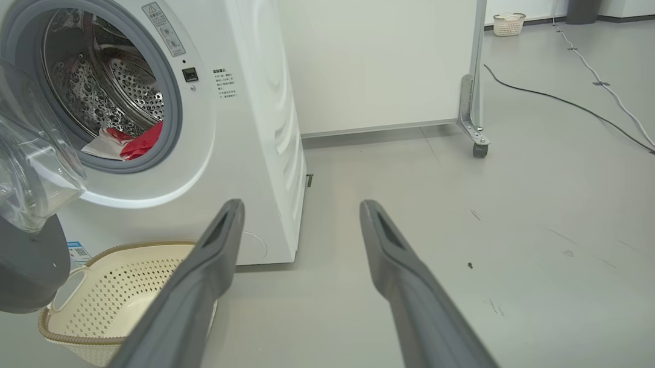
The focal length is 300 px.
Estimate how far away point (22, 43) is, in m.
0.50
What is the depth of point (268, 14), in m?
0.67
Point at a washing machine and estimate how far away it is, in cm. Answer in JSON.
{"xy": [143, 41], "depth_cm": 46.4}
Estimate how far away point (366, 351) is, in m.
0.54
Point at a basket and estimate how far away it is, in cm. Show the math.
Position in the image: (508, 22)
Edge pixels: (493, 25), (523, 25)
Apparent span = 523 − 493 = 30 px
Physical span ≈ 21.6 cm
Distance from the camera = focal length × physical span ÷ apparent span = 300 × 21.6 ÷ 30 = 216.0 cm
